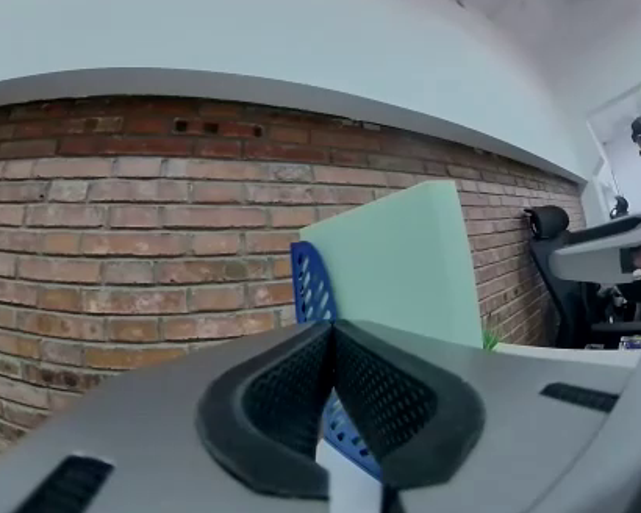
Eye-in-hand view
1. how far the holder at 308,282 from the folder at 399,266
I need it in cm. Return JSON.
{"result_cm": 15.2}
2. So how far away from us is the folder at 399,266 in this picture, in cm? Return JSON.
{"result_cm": 21.5}
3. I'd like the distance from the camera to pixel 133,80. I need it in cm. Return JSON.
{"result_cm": 34.5}
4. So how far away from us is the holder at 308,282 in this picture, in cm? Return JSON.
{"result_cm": 33.5}
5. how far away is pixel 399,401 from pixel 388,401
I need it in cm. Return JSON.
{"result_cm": 0.7}
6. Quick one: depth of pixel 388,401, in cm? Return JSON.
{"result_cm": 8.0}
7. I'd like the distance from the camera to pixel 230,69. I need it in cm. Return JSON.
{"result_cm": 37.9}
